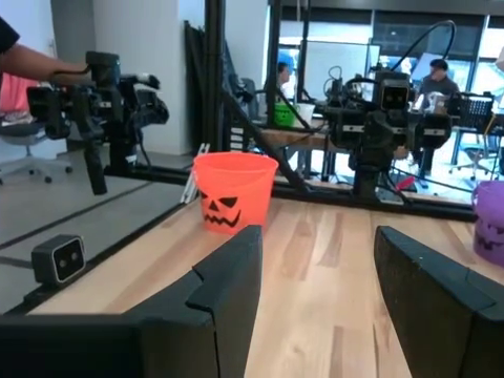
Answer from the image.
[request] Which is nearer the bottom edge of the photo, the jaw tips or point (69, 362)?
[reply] Point (69, 362) is closer to the bottom edge than the jaw tips.
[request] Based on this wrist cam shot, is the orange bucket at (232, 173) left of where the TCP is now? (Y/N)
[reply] Y
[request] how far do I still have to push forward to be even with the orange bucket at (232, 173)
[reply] Around 41.6 centimeters to go.
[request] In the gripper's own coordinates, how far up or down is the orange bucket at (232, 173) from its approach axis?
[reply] Go 11.3 centimeters down.
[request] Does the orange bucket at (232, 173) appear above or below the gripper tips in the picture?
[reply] The orange bucket at (232, 173) appears above the gripper tips in the picture.
